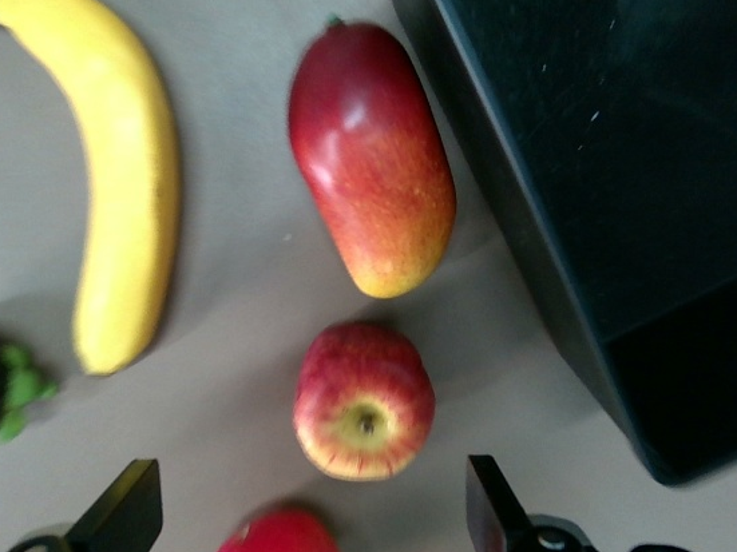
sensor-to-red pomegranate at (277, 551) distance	10.4 inches
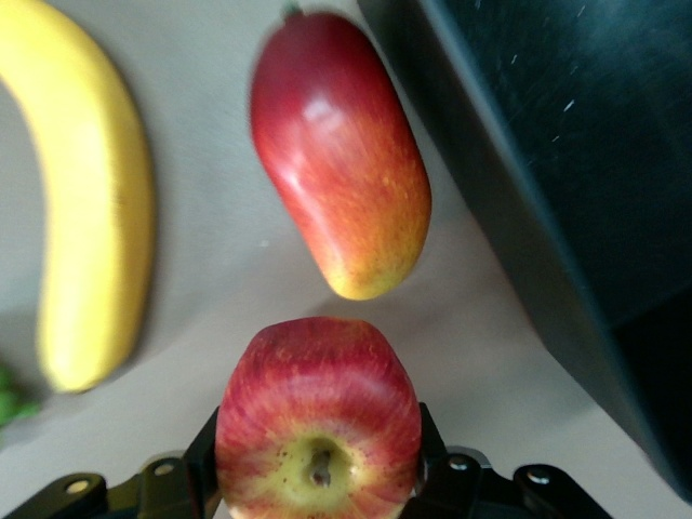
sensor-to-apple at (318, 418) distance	4.9 inches
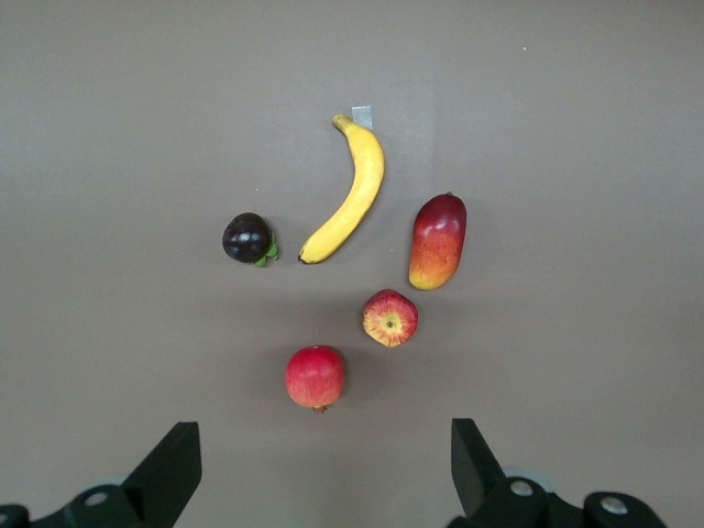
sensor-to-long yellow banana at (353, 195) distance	20.5 inches
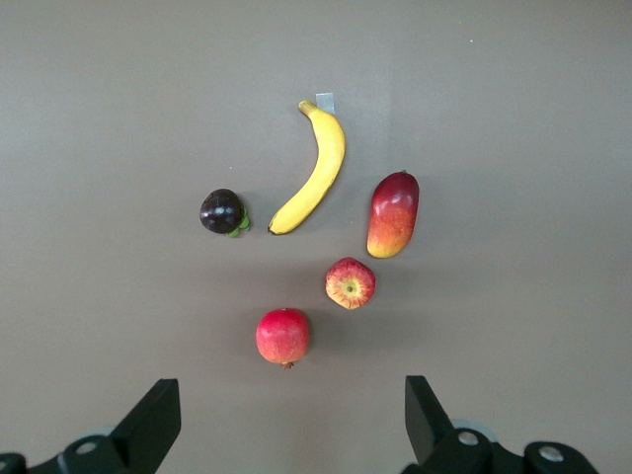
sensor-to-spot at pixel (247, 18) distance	20.5 inches
